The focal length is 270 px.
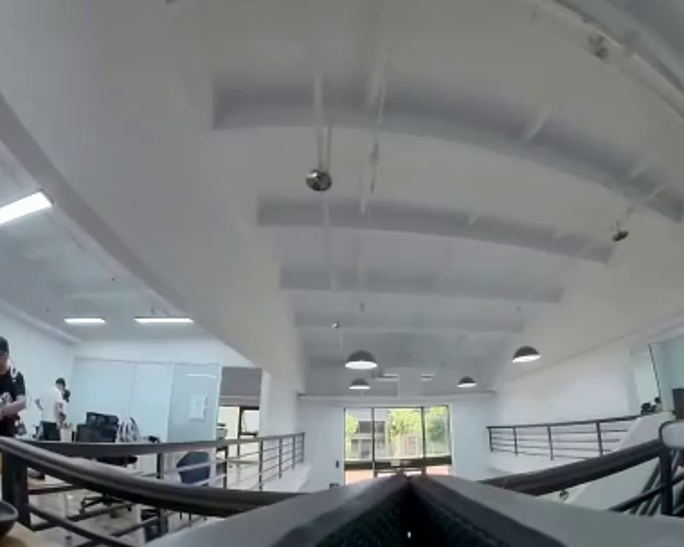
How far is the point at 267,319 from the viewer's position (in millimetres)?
4173

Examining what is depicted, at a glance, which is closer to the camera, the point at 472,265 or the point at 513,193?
the point at 513,193

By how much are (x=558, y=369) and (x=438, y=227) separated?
405.5 cm

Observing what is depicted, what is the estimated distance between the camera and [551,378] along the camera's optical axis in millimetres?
4281

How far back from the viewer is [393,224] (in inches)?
136.61

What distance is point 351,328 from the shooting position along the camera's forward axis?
17.675 ft

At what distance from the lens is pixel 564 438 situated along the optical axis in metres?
3.48

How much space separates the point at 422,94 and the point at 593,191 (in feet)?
7.73

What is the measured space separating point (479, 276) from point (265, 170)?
11.853 ft

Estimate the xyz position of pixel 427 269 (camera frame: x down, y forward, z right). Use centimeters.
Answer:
(-10.7, 437.4, 138.2)

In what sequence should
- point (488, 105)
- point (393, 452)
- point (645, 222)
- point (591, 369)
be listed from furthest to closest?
point (393, 452) > point (591, 369) > point (645, 222) > point (488, 105)

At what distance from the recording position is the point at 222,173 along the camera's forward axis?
8.838 feet

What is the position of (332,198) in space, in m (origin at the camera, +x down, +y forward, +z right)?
(-0.900, 3.395, -0.129)

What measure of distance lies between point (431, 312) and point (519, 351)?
1.86 meters

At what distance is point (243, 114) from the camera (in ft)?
7.74

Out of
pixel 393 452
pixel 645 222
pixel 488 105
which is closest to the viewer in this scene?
pixel 488 105

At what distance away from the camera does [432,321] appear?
5420 millimetres

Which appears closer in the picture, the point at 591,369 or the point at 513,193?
the point at 513,193

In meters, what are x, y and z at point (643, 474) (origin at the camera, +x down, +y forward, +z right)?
(1.878, 1.193, 3.025)

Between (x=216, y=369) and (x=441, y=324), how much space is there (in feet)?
14.68

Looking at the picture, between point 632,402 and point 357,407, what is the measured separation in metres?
5.75

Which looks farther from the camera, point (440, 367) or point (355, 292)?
point (440, 367)

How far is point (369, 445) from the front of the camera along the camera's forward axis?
18.041 ft
